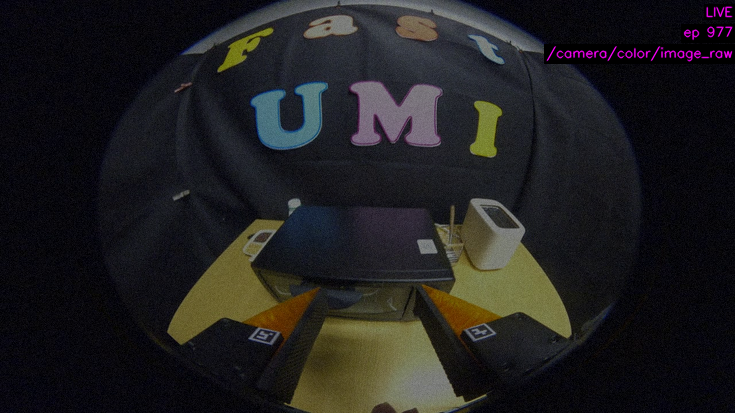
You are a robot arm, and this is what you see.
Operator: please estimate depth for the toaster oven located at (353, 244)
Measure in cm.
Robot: 29.9 cm.
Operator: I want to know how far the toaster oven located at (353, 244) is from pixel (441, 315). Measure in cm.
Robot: 21.8 cm.
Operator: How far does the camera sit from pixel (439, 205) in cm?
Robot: 80.2 cm.
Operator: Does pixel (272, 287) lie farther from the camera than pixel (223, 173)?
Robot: Nope.
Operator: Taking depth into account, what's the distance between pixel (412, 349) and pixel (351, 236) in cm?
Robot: 26.0 cm.
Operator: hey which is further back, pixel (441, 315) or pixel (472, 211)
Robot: Pixel (472, 211).
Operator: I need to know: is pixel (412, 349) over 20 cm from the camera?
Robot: Yep.
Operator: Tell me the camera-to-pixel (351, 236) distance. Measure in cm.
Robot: 32.0 cm.
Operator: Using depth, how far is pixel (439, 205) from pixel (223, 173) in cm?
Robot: 102.4 cm.
